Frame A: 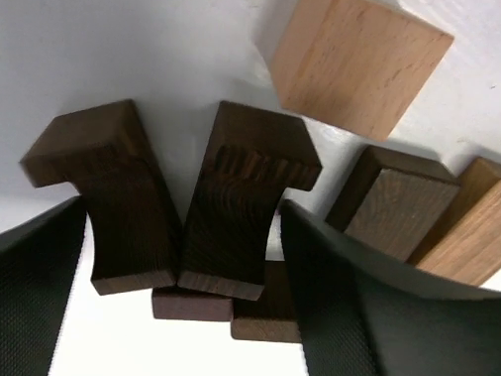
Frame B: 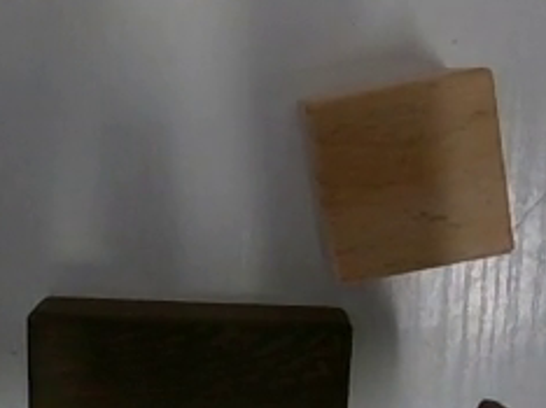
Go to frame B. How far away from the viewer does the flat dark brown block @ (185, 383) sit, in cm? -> 16.8cm
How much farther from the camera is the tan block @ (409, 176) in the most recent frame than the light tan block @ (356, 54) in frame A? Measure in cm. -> 5.4cm
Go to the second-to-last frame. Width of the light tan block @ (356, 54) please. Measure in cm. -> 3.8cm
